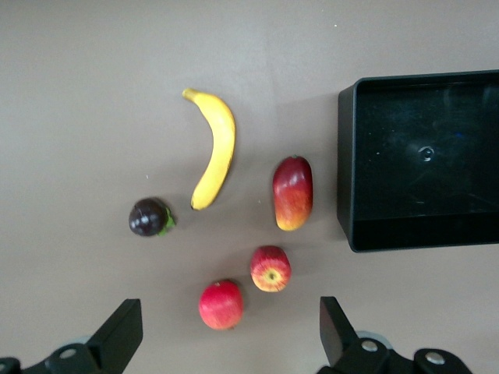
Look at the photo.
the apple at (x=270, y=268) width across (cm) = 6.6
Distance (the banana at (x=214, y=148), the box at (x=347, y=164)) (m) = 0.199
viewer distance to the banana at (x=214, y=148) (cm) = 46.5
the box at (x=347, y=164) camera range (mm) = 434
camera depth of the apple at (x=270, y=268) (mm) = 483
